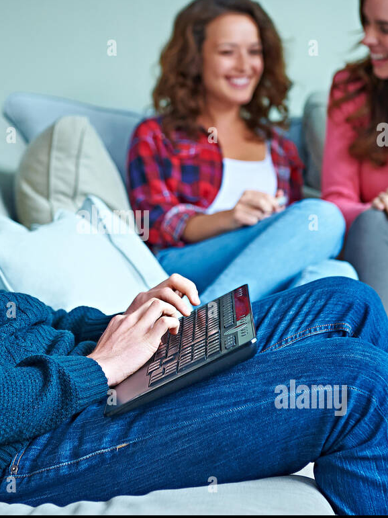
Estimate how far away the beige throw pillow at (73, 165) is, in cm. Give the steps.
Opposite edges: (14, 191), (127, 192)
Physical size ≈ 28.4 cm
Size in the image = √((127 - 14)² + (192 - 191)²) = 113 px
Focal length ≈ 730 px
Depth = focal length × physical size / size in the image = 730 × 28.4 / 113 = 183.5 cm
